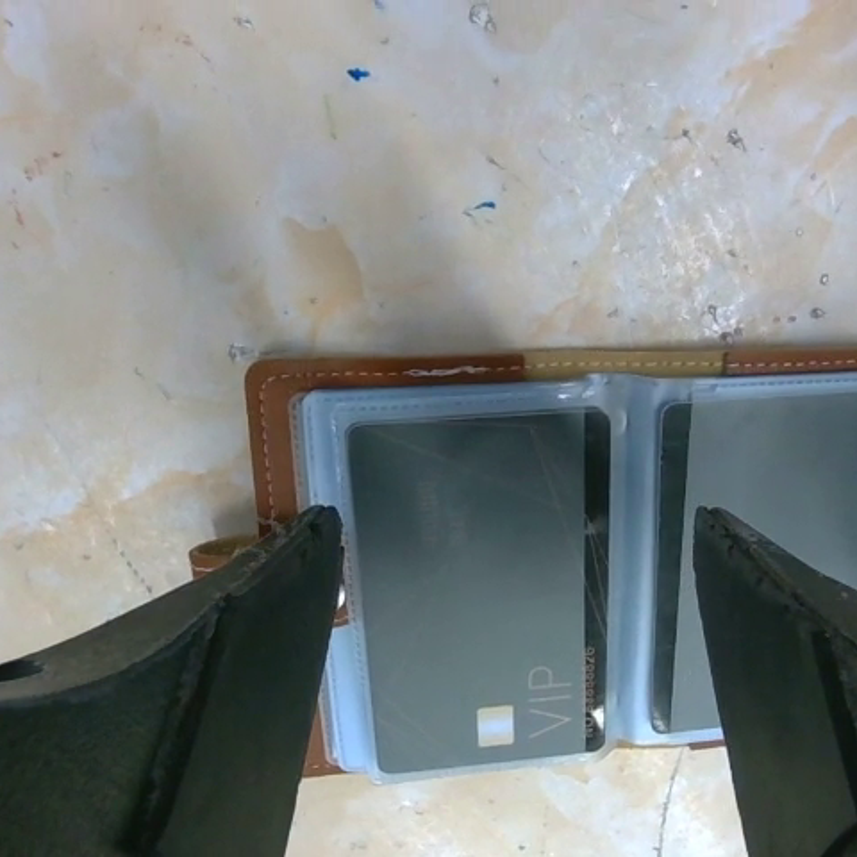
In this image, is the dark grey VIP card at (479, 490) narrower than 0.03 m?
nope
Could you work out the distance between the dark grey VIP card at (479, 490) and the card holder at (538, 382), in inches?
Approximately 1.0 in.
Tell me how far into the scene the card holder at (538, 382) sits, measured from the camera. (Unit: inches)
6.3 in, roughly.
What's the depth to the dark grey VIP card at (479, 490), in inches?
6.3 in from the camera.
